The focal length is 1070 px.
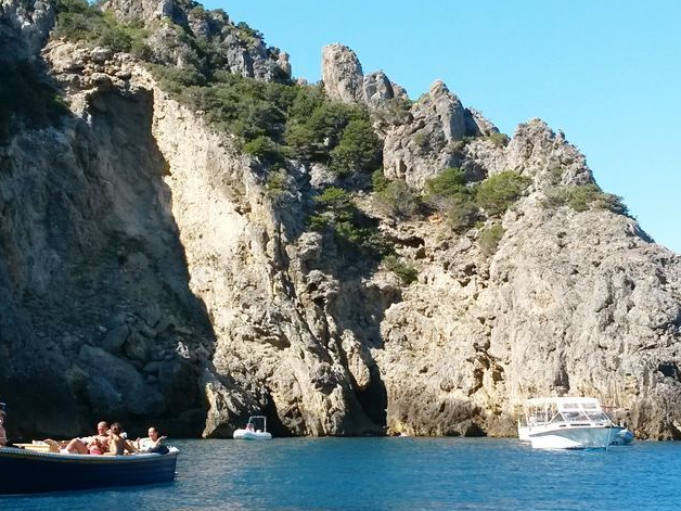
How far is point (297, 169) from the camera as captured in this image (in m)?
75.9

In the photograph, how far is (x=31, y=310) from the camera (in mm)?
62621

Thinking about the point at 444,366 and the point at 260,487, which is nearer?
the point at 260,487

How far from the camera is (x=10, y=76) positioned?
68797 millimetres

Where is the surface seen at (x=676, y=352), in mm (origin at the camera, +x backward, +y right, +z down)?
(-61543, 19363, 5573)

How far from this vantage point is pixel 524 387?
64.9 metres

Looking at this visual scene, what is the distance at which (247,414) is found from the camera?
64057mm

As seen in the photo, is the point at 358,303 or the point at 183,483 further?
the point at 358,303

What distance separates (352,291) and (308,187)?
8898mm

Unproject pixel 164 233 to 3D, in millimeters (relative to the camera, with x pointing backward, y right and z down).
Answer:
(-71967, -11833, -1447)

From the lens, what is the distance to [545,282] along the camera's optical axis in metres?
66.0

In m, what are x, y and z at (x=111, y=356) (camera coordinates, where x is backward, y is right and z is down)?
(-61.61, -13.22, 5.82)

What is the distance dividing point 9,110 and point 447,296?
30.8 m

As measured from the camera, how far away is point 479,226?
246ft

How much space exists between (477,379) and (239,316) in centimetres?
1578

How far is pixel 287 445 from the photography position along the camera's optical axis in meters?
54.5

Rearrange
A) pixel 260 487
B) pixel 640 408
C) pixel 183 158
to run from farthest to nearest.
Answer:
pixel 183 158, pixel 640 408, pixel 260 487

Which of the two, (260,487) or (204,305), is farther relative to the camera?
(204,305)

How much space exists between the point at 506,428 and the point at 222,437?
1813 centimetres

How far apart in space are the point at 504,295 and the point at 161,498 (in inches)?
1719

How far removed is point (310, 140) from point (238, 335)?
719 inches

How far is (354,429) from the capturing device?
66508mm

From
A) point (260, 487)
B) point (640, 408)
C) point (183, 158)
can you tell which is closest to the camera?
point (260, 487)
